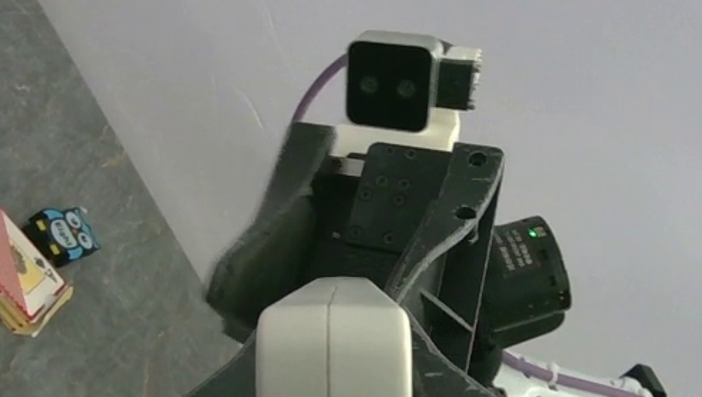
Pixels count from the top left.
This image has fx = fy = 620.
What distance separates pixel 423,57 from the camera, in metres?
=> 0.286
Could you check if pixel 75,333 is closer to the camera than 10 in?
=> No.
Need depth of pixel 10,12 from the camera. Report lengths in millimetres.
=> 727
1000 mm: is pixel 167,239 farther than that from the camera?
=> No.
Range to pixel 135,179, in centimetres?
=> 78.6
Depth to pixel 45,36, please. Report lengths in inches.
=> 30.1
